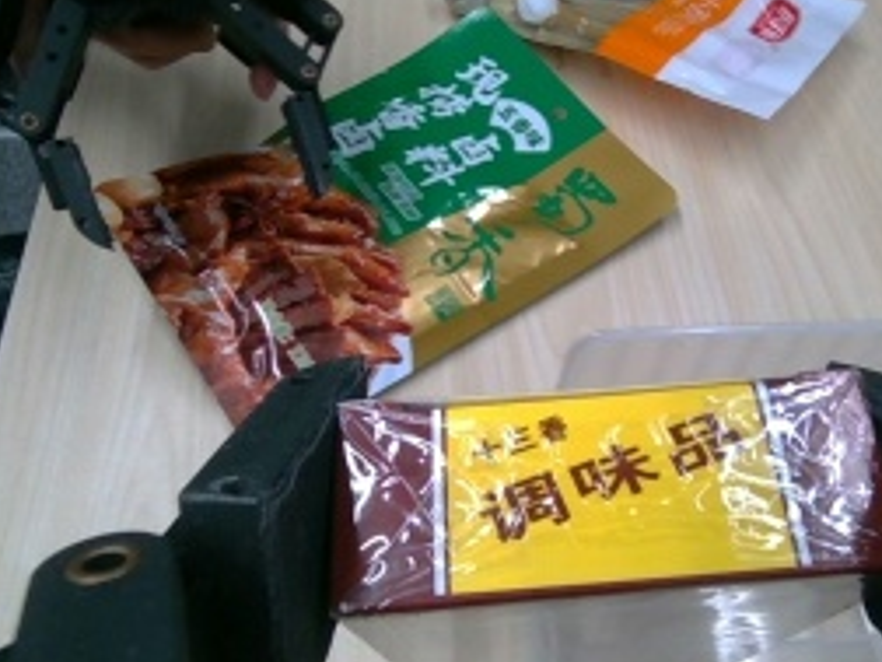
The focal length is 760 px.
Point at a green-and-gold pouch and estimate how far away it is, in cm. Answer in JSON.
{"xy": [477, 180], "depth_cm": 37.4}
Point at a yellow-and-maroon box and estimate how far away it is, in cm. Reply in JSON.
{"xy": [617, 492], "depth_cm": 7.4}
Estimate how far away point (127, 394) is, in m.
0.309
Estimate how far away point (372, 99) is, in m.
0.393
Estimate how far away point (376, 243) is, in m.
0.344
